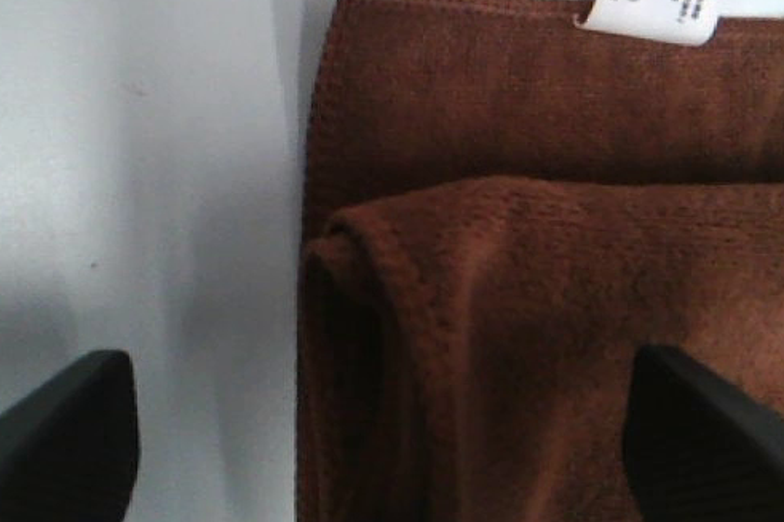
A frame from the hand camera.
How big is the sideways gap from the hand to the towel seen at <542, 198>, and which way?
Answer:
Right: 2.6cm
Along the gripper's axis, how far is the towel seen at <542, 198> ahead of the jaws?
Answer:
1.4cm
